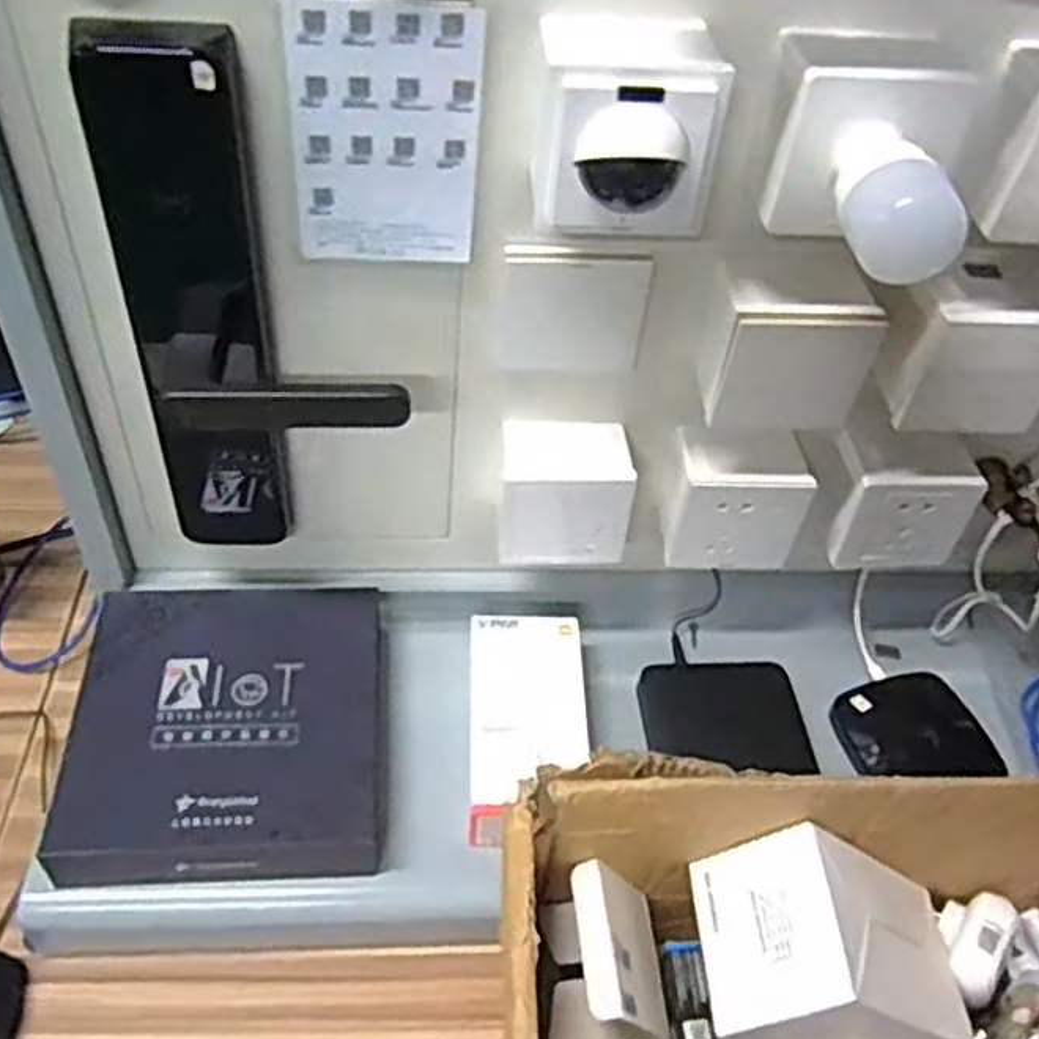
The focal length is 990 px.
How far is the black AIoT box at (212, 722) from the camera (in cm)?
67.4
